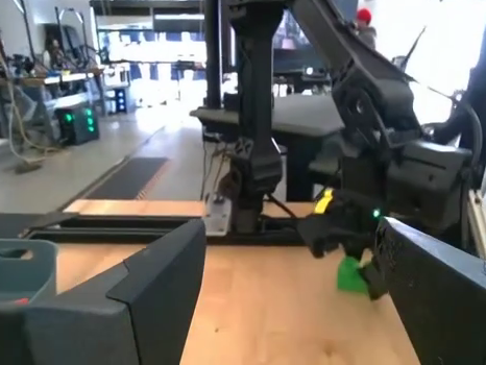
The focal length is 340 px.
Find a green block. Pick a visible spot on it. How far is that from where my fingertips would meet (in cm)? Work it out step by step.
Where the fingertips would meet: pixel (288, 239), depth ≈ 11.0 cm
Green block: pixel (350, 283), depth ≈ 47.2 cm
Ahead = object depth − fingertip depth = 47.2 − 11.0 = 36.2 cm
Right of the fingertips ≈ 12.1 cm
Down from the fingertips ≈ 12.4 cm
Total distance = √(ahead² + right² + down²) = √(36.2² + 12.1² + 12.4²) = 40.1 cm
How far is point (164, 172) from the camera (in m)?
3.325
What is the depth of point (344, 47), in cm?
35.6
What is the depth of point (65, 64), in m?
4.439
